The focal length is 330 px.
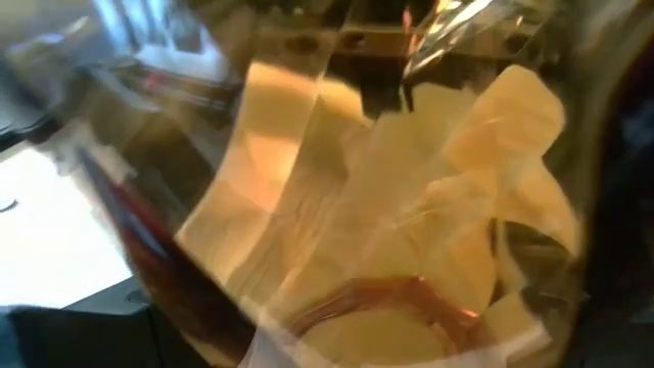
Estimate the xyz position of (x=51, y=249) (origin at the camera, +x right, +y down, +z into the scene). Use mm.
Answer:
(-254, 57, 300)

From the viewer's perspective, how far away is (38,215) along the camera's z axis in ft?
1.111

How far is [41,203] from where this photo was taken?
354mm

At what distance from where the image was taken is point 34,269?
28.4 cm

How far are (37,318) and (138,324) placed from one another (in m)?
0.019

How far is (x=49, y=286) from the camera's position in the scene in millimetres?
270

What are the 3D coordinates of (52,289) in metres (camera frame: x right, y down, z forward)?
(-0.226, 0.083, 0.267)

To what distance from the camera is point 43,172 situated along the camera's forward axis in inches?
15.82

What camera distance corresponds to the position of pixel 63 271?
28.1cm

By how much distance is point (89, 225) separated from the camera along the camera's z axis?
1.065 feet

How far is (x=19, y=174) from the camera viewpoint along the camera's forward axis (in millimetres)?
399

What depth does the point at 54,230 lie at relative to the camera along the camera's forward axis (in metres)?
0.320

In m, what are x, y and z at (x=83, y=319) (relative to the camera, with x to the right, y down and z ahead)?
(-0.033, 0.018, 0.044)
